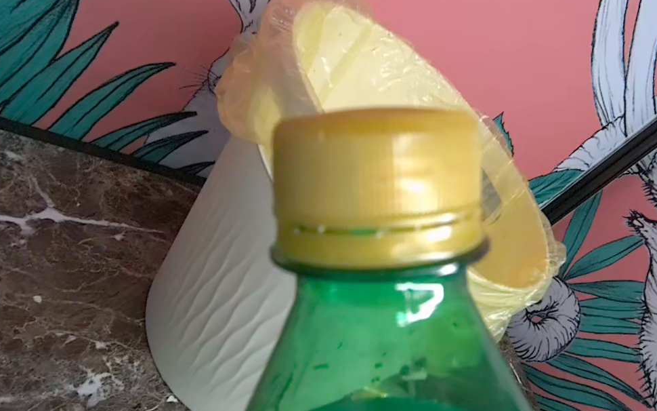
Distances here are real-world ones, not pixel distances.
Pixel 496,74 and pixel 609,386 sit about 0.549 m from each other.
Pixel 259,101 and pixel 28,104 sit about 0.367 m from each other.
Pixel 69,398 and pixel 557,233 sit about 0.845 m from each other.
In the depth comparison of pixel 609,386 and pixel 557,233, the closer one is pixel 609,386.
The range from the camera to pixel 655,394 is 0.675 m.
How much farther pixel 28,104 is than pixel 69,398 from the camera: 0.145 m.
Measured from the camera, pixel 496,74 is 0.631 m away.
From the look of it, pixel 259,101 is 0.281 m from the camera.
